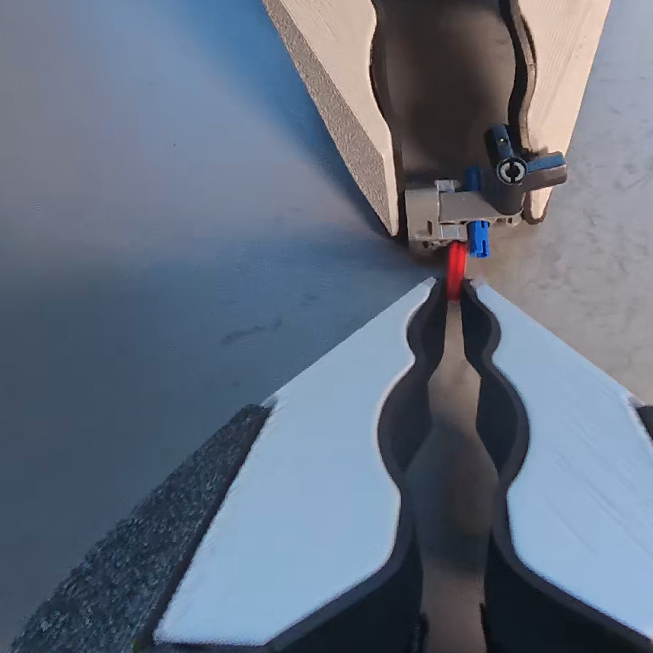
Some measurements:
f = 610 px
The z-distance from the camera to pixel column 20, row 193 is 18.6 cm.
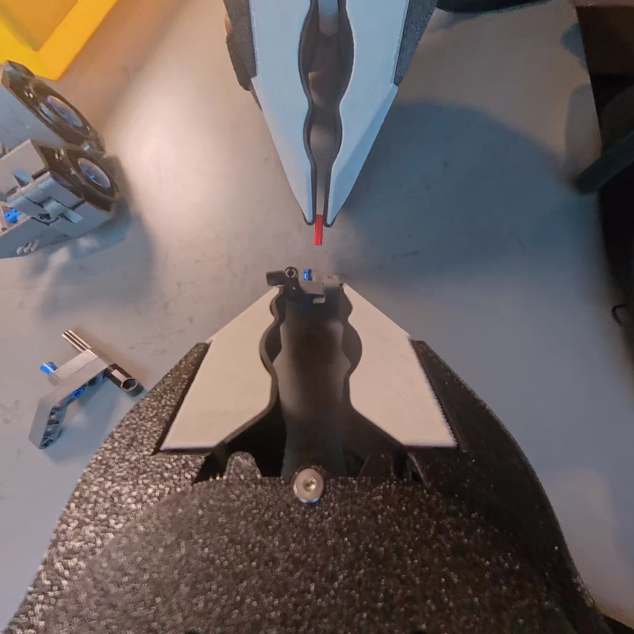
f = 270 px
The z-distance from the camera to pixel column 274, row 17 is 10.5 cm.
